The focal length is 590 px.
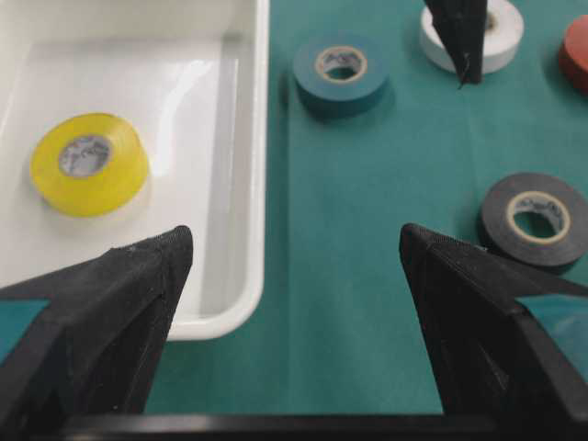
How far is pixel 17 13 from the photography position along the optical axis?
1.501ft

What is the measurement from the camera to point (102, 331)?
4.22 inches

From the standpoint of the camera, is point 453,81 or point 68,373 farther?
point 453,81

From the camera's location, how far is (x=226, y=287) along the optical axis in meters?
0.359

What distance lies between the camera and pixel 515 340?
0.309ft

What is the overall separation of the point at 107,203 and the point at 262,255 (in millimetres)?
123

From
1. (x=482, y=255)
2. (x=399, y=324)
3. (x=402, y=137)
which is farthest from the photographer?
(x=402, y=137)

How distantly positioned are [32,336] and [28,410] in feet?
0.037

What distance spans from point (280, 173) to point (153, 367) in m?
0.276

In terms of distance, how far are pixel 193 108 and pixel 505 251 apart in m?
0.242

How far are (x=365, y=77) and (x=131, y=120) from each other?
0.574 ft

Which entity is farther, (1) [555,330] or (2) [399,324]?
(2) [399,324]

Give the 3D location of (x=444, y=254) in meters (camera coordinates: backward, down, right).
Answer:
(-0.130, 0.009, 0.035)

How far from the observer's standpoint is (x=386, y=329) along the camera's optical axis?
34.3 centimetres

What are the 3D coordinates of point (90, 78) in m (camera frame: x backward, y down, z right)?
(-0.459, -0.108, -0.153)

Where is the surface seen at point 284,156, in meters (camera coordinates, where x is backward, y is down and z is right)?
(-0.413, -0.042, -0.001)

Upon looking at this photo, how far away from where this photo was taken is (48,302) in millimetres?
102

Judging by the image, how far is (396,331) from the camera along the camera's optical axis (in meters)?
0.342

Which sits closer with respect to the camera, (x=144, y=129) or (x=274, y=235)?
(x=274, y=235)

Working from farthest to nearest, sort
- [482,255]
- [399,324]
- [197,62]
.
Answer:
[197,62], [399,324], [482,255]

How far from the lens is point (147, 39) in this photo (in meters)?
0.479

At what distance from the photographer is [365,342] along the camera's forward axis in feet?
1.114

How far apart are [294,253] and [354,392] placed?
0.094m
